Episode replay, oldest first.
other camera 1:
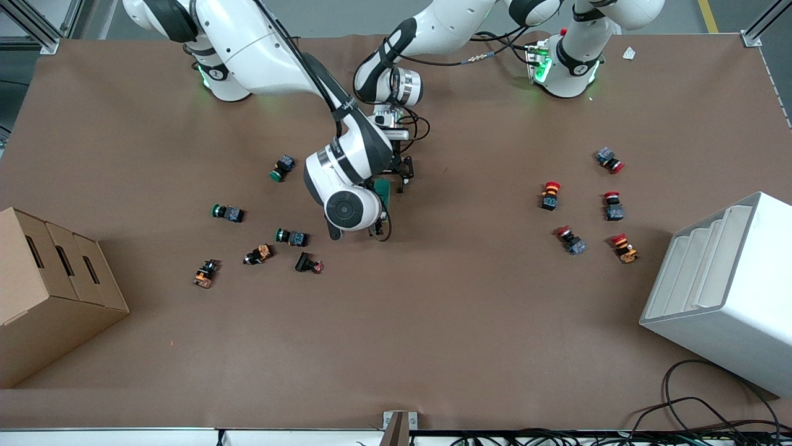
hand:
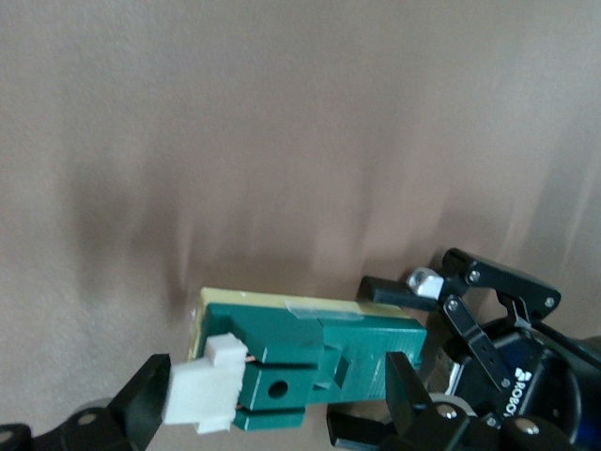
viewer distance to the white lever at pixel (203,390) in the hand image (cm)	13.4
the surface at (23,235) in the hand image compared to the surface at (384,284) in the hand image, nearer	surface at (23,235) in the hand image
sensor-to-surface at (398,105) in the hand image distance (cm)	18.8
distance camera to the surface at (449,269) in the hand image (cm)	20.4
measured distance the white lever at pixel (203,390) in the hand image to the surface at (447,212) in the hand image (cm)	16.7
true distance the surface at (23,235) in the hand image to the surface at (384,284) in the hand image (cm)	16.8
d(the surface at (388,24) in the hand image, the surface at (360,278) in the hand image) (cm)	13.2
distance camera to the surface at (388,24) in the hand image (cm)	17.4
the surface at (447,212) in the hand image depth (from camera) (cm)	22.0
